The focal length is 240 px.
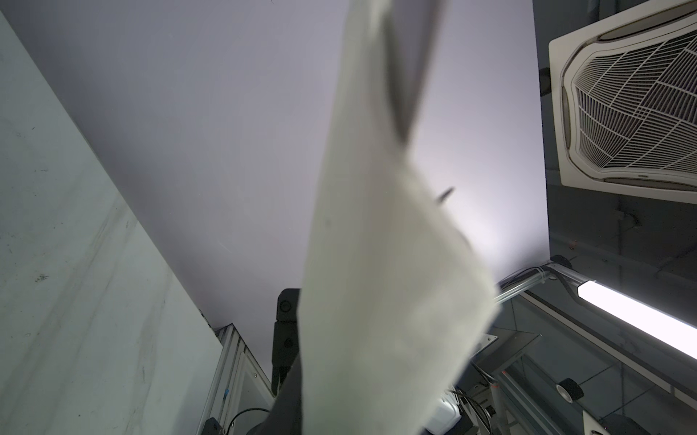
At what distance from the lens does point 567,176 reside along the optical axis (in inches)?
71.18

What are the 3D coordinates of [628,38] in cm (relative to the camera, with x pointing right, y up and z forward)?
(144.5, 83.2, 123.5)

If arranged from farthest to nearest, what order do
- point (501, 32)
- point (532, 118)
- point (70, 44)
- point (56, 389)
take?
1. point (532, 118)
2. point (501, 32)
3. point (70, 44)
4. point (56, 389)

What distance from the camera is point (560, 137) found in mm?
1739

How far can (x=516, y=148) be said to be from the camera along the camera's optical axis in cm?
64.6

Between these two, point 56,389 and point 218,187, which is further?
point 218,187

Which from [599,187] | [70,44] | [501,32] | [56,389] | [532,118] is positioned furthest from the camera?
[599,187]

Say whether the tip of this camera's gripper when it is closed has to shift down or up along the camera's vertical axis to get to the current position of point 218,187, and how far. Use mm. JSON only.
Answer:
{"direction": "up", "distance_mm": 105}

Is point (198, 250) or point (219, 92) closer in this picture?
point (219, 92)

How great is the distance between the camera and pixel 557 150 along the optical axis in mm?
1802

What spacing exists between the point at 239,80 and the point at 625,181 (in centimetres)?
217.2

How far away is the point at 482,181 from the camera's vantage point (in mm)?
654

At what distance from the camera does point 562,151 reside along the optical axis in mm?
1767

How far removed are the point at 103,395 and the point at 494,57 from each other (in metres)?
0.88

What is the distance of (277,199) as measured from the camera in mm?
565

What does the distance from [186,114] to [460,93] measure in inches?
23.68

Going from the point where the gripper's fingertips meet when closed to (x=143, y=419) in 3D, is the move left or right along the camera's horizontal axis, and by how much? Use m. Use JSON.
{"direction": "left", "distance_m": 0.257}

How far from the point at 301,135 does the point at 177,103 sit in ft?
0.80

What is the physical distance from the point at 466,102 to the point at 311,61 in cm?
37.2

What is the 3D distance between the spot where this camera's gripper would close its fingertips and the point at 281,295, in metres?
0.10

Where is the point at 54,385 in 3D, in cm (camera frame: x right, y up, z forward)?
(-28.9, -16.1, 24.5)

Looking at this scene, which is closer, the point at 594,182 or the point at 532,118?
the point at 532,118

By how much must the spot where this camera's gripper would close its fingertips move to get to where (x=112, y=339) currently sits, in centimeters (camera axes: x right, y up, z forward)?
(-29.9, -10.2, 22.5)

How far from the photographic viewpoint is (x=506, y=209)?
2.271ft

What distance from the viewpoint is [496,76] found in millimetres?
584

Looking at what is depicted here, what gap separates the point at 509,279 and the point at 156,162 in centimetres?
97.6

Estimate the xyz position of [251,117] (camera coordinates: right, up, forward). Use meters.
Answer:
(-0.191, 0.188, 0.511)
